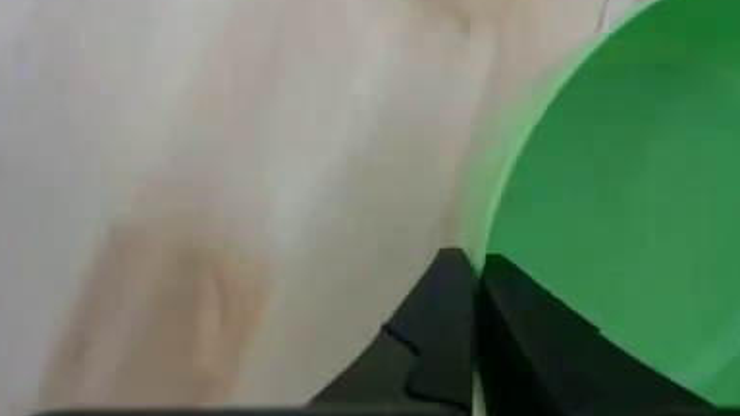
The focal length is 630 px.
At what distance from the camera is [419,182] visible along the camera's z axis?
0.611 feet

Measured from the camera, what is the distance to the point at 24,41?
15.6 cm

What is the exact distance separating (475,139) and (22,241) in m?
0.125

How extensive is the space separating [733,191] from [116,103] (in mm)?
160

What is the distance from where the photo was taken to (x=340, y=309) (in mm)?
178

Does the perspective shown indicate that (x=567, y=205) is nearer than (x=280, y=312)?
Yes

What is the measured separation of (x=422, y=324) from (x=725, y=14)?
106 millimetres

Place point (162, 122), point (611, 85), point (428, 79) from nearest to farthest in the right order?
1. point (611, 85)
2. point (162, 122)
3. point (428, 79)

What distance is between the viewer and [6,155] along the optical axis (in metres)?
0.154

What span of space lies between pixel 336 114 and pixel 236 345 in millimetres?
69

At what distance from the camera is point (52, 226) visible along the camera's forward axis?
0.513 feet

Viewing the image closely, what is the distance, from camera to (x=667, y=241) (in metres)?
0.154

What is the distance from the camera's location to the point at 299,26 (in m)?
0.177

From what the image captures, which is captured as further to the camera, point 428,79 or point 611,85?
point 428,79

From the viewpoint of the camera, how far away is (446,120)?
190 mm

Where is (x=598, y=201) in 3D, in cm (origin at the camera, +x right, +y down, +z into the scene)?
(5.6, -0.2, 14.8)

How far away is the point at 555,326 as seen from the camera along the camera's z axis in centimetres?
7.6

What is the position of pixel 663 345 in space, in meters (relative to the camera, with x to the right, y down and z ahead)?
(0.076, 0.036, 0.159)

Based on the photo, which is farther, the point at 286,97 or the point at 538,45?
the point at 538,45

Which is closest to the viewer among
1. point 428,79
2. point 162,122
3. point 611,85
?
point 611,85

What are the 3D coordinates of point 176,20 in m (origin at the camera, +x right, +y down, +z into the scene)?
(-0.051, -0.050, 0.167)

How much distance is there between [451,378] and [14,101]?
137mm

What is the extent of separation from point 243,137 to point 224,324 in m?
0.050
